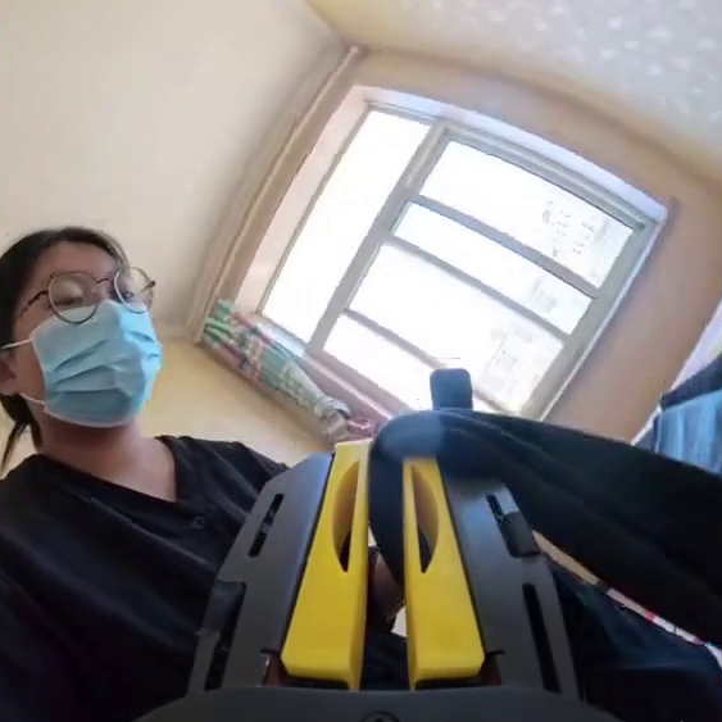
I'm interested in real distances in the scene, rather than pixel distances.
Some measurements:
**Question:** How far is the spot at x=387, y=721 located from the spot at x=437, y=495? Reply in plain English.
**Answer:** Between the spot at x=387, y=721 and the spot at x=437, y=495, the distance is 0.060 m.

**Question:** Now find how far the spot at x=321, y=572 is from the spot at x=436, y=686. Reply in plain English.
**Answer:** The direct distance between the spot at x=436, y=686 and the spot at x=321, y=572 works out to 0.034 m.

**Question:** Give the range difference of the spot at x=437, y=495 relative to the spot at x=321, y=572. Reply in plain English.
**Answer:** From the camera, the spot at x=437, y=495 is more distant than the spot at x=321, y=572 by 0.022 m.

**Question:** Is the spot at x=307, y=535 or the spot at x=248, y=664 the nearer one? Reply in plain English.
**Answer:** Of the spot at x=307, y=535 and the spot at x=248, y=664, the one in front from the camera's view is the spot at x=248, y=664.

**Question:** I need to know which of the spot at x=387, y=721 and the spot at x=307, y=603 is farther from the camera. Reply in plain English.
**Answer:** From the camera's viewpoint, the farther of the spot at x=387, y=721 and the spot at x=307, y=603 is the spot at x=307, y=603.

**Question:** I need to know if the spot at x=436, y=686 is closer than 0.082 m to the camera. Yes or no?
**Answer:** Yes.

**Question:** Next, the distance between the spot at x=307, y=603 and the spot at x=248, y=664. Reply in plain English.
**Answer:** As the crow flies, the spot at x=307, y=603 to the spot at x=248, y=664 is 0.017 m.

